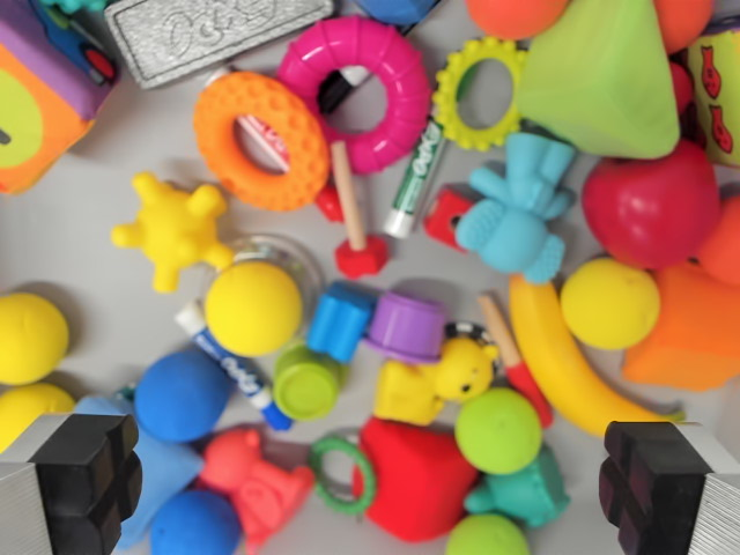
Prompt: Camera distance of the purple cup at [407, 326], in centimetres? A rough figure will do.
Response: 39 cm

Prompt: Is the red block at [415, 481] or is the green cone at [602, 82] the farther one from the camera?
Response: the red block

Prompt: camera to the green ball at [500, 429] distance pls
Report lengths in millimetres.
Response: 403 mm

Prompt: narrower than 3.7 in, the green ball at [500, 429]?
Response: yep

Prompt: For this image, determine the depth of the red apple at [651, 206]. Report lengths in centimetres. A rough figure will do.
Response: 34 cm

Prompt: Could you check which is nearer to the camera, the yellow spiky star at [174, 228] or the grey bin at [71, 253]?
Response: the yellow spiky star

